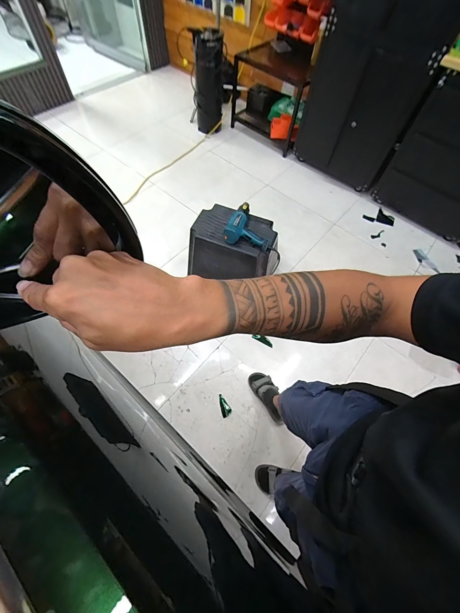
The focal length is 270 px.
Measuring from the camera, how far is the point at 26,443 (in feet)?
1.052

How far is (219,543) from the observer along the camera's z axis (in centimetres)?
35.4

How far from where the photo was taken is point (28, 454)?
1.028ft

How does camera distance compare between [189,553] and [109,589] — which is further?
[189,553]

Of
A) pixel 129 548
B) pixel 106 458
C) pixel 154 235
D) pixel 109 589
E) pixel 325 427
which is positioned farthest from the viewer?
pixel 154 235

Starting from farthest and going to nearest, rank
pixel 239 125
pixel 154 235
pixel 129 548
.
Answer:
pixel 239 125
pixel 154 235
pixel 129 548

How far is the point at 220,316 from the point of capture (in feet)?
0.661

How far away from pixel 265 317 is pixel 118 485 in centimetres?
31.3

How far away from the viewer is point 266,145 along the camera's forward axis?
2.323 m

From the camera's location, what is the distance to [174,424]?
121.4 centimetres

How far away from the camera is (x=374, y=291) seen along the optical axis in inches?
10.12

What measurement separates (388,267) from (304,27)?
173.9cm

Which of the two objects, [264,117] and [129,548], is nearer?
[129,548]

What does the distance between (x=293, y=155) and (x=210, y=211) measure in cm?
137.0

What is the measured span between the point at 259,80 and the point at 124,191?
144.2 cm

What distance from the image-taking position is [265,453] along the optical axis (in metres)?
1.177

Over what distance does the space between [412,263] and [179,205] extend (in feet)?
5.298

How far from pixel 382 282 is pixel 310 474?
374mm

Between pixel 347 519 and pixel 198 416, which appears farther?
pixel 198 416

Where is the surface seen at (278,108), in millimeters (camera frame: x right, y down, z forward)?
(397, -1608, 2185)

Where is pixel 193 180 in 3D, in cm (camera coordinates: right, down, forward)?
(-27.5, -93.8, 200.1)

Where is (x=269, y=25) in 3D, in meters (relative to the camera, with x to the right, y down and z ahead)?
(0.290, -2.077, 1.985)

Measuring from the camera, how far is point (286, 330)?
238 mm
